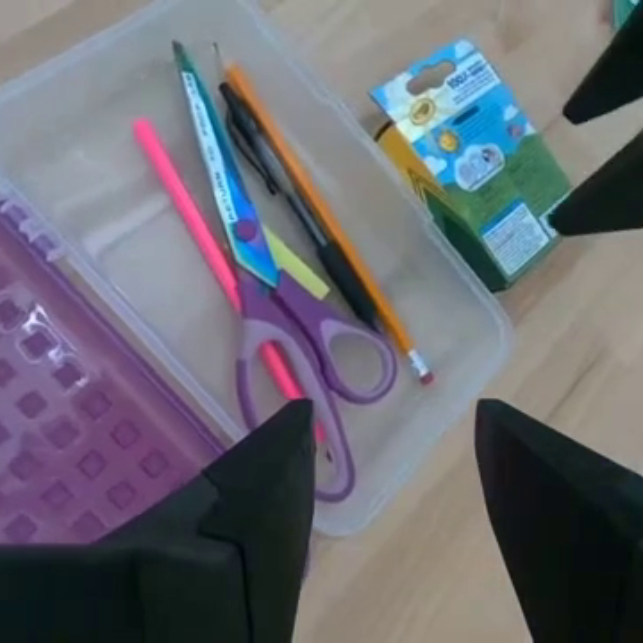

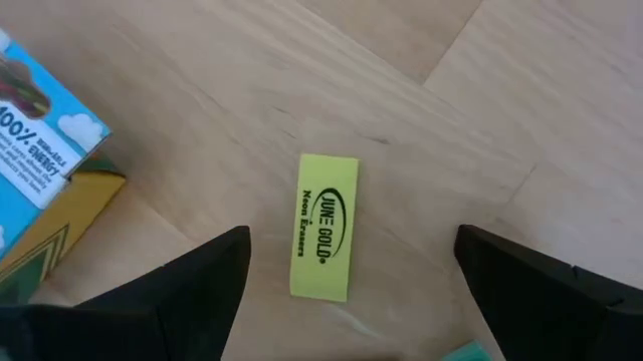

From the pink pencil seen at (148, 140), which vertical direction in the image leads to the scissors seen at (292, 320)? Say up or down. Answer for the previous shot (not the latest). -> down
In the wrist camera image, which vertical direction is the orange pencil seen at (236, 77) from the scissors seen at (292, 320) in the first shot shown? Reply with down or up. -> up
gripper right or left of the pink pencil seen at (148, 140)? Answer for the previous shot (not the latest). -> right
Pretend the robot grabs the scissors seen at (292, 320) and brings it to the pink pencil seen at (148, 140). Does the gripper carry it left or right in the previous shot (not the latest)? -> left
